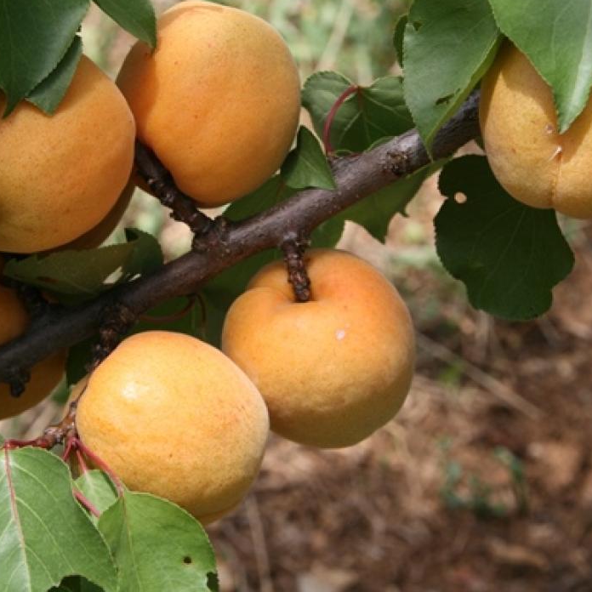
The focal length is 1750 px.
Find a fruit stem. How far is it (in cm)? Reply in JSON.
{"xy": [179, 201], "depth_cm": 47.7}
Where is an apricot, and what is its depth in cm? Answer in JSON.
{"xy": [572, 153], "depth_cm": 42.0}
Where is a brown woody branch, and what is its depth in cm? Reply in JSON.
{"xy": [194, 264], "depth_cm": 48.2}
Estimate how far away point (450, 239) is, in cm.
51.6
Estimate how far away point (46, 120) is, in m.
0.433
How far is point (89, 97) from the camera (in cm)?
43.9
